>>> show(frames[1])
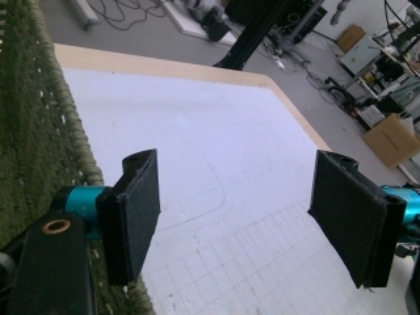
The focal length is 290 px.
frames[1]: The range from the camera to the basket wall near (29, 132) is 0.208 metres.
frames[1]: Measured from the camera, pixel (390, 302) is 0.409 metres away.
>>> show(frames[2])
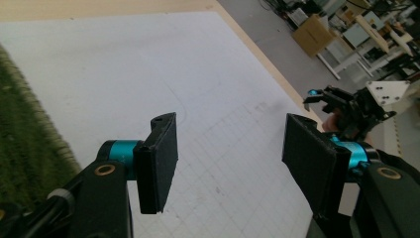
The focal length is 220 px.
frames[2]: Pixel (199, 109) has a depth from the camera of 0.376 metres.
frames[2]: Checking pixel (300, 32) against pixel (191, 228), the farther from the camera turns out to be pixel (300, 32).
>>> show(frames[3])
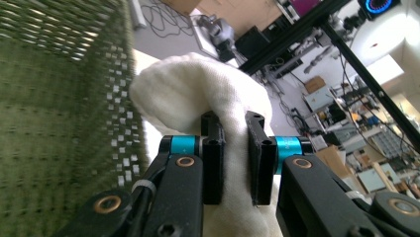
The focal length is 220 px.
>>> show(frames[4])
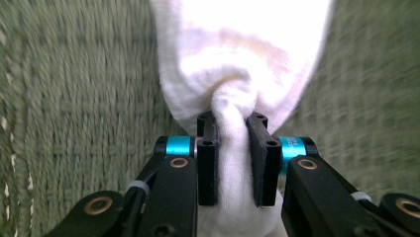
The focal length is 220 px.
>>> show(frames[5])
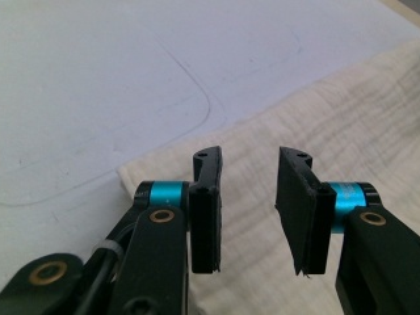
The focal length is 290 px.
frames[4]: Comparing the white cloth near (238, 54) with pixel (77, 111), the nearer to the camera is the white cloth near (238, 54).
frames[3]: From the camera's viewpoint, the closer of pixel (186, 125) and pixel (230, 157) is pixel (230, 157).
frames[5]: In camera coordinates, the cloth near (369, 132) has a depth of 0.201 metres.
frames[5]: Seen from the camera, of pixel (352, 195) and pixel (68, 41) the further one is pixel (68, 41).
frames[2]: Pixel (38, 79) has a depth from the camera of 0.254 metres.
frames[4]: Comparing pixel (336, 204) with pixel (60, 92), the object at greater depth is pixel (60, 92).
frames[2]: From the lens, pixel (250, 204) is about 0.331 metres away.
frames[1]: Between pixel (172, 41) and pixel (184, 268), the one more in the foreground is pixel (184, 268).
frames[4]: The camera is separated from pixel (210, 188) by 0.080 metres.
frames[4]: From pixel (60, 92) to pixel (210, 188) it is 0.105 metres.
